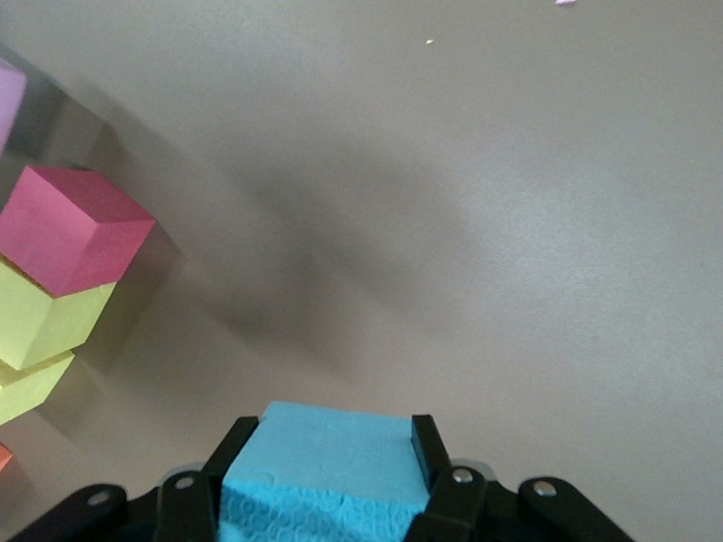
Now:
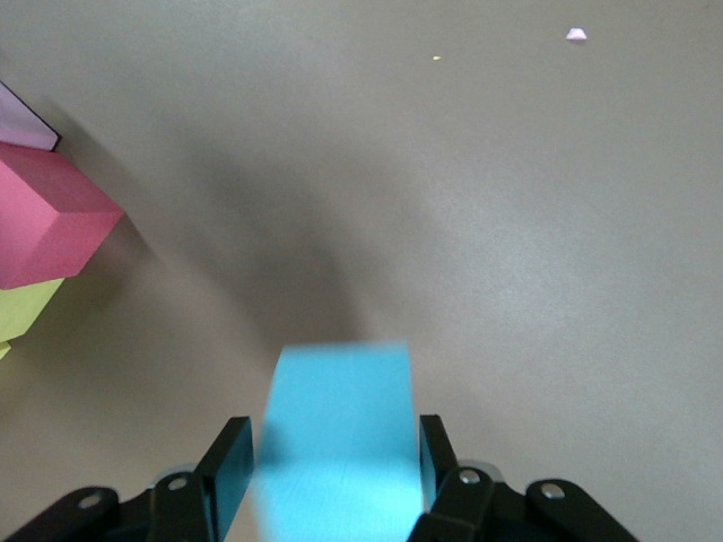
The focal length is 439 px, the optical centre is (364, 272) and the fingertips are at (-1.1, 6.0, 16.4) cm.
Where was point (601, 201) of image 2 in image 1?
[609, 160]
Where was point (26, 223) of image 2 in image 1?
[71, 234]
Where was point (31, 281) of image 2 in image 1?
[80, 288]
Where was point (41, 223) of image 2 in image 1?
[84, 234]
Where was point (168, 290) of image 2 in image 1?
[203, 293]
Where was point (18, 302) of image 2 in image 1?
[76, 312]
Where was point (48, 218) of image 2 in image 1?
[89, 229]
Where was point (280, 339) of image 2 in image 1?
[308, 340]
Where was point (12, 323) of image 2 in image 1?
[73, 332]
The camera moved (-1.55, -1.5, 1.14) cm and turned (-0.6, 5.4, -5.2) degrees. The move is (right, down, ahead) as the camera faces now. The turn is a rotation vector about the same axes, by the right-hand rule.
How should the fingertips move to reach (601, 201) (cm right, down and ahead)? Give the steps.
Match in image 1: (609, 160)
Lens distortion: small
With the camera's turn undone = (609, 160) rotated by (0.6, -5.4, 5.2) degrees = (567, 180)
Disparity in x = 567 - 601 = -34 px
Pixels from centre = 567 - 364 = 203 px
Depth = (focal length · move right - pixels from centre · move ahead) / disparity = (439 · (-1.55) - 203 · 1.14) / (-34) = (-680.45 - 231.42) / (-34) = -911.87 / (-34) = 26.8 cm
Right of the camera ≈ 14.7 cm
Down from the camera ≈ -4.4 cm
From the fingertips = (right, down, depth) - fingertips = (14.7, -4.4, 26.8) - (-1.1, 6.0, 16.4) = (15.8, -10.4, 10.4) cm
Between the fingers? no
